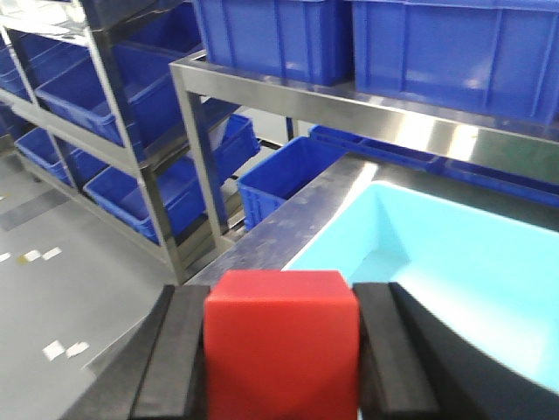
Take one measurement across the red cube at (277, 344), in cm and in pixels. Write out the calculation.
Real size ≈ 3.3 cm
Edges: (204, 344), (359, 344)
Apparent size = 359 - 204 = 155 px
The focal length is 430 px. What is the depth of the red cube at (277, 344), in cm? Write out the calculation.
Depth = focal length × real size / apparent size = 430 × 3.3 / 155 = 9.2 cm
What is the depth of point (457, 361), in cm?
7.6
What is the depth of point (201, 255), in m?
1.572
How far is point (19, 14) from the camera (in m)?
1.231
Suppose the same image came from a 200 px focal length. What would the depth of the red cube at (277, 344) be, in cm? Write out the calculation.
Depth = focal length × real size / apparent size = 200 × 3.3 / 155 = 4.3 cm
